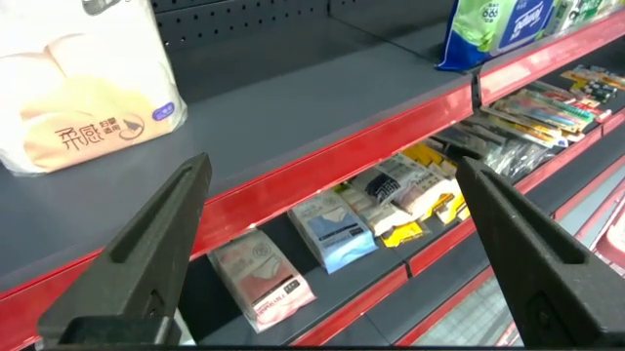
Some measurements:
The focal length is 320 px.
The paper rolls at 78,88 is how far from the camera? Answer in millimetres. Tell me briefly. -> Roughly 260 mm from the viewpoint.
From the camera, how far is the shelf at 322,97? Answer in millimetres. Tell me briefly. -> I'd say 358 mm.
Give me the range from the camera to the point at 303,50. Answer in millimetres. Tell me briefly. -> 464 mm or so.
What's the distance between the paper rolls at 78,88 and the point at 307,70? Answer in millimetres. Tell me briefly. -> Close to 251 mm.
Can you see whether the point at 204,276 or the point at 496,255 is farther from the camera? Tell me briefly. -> The point at 204,276, by depth.
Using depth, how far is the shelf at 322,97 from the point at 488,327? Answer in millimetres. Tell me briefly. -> They're about 1055 mm apart.
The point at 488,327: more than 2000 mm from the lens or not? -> No.
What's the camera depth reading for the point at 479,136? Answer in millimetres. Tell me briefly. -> It's roughly 875 mm from the lens.
